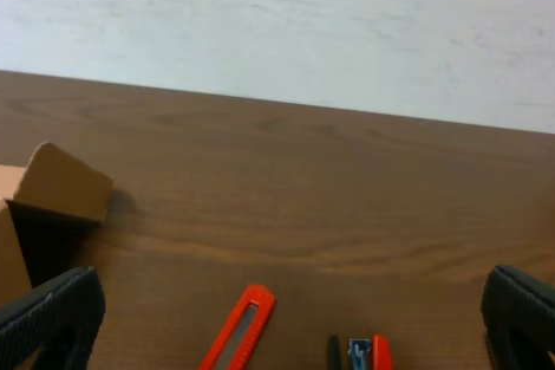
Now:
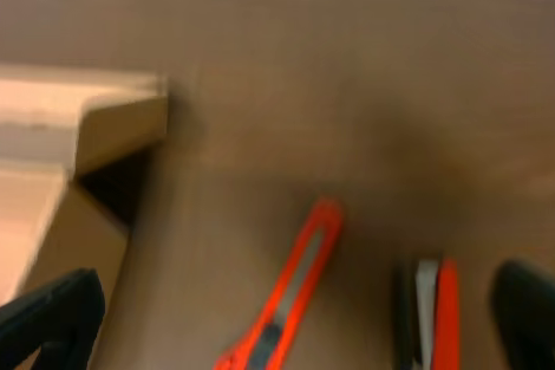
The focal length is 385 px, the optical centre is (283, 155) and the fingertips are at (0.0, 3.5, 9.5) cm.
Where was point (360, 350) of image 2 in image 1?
out of view
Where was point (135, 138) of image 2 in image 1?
[76, 207]
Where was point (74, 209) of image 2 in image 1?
[1, 239]
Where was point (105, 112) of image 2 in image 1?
[58, 155]
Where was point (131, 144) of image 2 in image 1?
[71, 210]
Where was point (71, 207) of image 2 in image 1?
out of view
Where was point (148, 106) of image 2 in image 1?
[96, 179]
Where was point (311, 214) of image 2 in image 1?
[243, 295]
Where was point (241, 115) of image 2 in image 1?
[180, 209]
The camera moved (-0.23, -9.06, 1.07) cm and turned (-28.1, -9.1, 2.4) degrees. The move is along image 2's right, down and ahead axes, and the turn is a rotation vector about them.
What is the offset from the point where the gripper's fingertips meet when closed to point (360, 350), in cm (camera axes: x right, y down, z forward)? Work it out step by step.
Same point in image 1: out of view, so can't triangulate
Depth by eye ≈ 25.0 cm
Right of the camera ≈ 5.1 cm
Down from the camera ≈ 12.8 cm
Offset = (right, down, depth) − fingertips = (5.1, 12.8, 25.0) − (0.0, 3.5, 9.5) = (5.1, 9.3, 15.5) cm
Between the fingers? no
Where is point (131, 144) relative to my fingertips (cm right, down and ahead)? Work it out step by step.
Same point in image 1: (71, 210)
Lens distortion: small
With the camera's turn undone = (71, 210) rotated by (28.1, 9.1, -2.4) degrees = (136, 25)
Disparity in y = 25 − 144 = -119 px
Pixels from centre = 25 − 155 = -130 px
Depth = (focal length × move down − pixels from centre × move ahead) / disparity = (385 × (-9.06) − (-130) × 1.07) / (-119) = (-3488.1 − (-139.1)) / (-119) = -3349 / (-119) = 28.1 cm
Right of the camera = (x − centre x) × depth / focal length = (131 − 283) × 28.1 / 385 = -11.1 cm
Down from the camera = (y − centre y) × depth / focal length = (144 − 155) × 28.1 / 385 = -0.8 cm
Offset = (right, down, depth) − fingertips = (-11.1, -0.8, 28.1) − (0.0, 3.5, 9.5) = (-11.1, -4.3, 18.6) cm
Between the fingers? no
